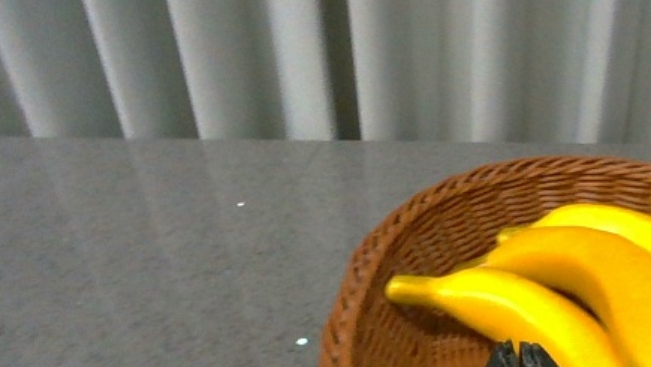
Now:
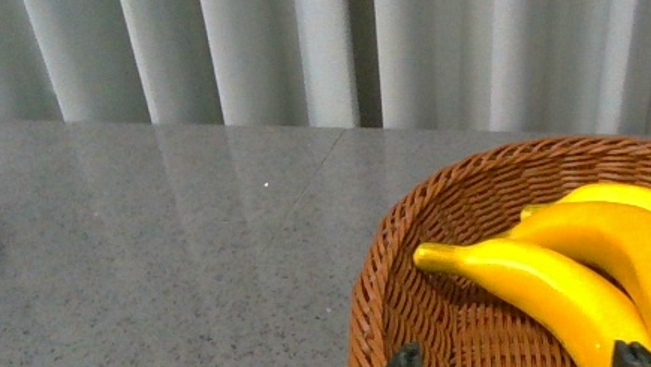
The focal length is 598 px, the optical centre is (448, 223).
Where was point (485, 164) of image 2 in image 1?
[461, 186]
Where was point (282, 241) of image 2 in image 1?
[255, 266]
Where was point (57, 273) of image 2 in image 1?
[23, 306]
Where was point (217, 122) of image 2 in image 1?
[192, 136]
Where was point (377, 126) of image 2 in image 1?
[355, 138]
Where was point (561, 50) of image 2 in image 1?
[540, 58]
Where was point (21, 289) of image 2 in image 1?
out of view
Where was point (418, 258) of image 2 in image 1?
[391, 292]
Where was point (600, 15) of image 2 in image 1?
[579, 23]
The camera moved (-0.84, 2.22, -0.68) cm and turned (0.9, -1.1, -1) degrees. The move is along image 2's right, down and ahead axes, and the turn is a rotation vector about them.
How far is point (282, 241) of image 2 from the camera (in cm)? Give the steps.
Same point in image 1: (255, 266)
Lens distortion: small
Without the rotation = (255, 266) rotated by (-0.9, 1.1, 1) degrees = (267, 272)
Shift in y = 272 − 241 = 31 px
Pixels from centre = 272 − 223 = 49 px
Depth = (focal length × move down − pixels from centre × move ahead) ÷ shift = (598 × 2.22 − 49 × (-0.68)) ÷ 31 = (1327.56 − (-33.32)) ÷ 31 = 1360.88 ÷ 31 = 43.9 cm
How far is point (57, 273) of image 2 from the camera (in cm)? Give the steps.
Same point in image 1: (23, 306)
Lens distortion: small
Without the rotation = (23, 306) rotated by (-0.9, 1.1, 1) degrees = (38, 307)
Shift in y = 307 − 273 = 34 px
Pixels from centre = 307 − 223 = 84 px
Depth = (focal length × move down − pixels from centre × move ahead) ÷ shift = (598 × 2.22 − 84 × (-0.68)) ÷ 34 = (1327.56 − (-57.12)) ÷ 34 = 1384.68 ÷ 34 = 40.7 cm
